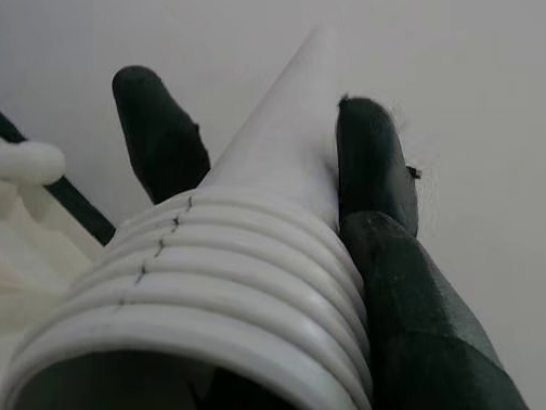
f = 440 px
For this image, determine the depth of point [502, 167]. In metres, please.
It's 0.594 metres away.

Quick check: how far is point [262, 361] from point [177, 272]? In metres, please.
I get 0.021 metres.

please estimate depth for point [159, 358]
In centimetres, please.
It's roughly 8.4 centimetres from the lens.

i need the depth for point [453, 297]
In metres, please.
Close to 0.064 metres.

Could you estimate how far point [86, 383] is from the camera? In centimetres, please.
Roughly 8.5 centimetres.

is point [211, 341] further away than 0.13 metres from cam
No

